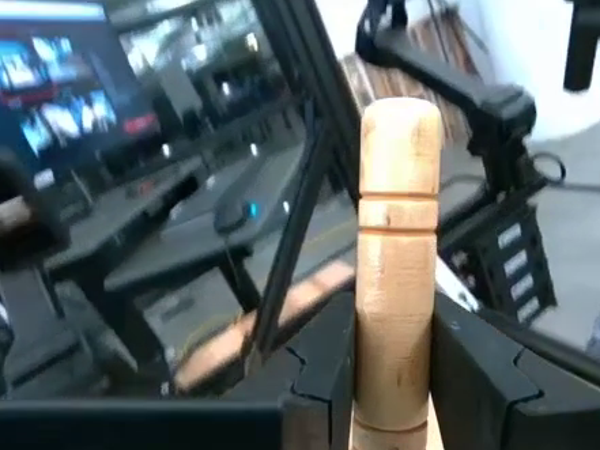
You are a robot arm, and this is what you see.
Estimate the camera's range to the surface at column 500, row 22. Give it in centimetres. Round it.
approx. 271 centimetres

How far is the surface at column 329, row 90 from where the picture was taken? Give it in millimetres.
approx. 466 millimetres

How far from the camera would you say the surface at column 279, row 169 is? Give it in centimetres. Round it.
approx. 115 centimetres

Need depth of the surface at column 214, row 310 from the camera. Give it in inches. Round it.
approx. 103 inches

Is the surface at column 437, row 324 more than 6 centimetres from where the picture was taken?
yep

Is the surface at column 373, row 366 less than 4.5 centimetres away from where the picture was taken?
nope

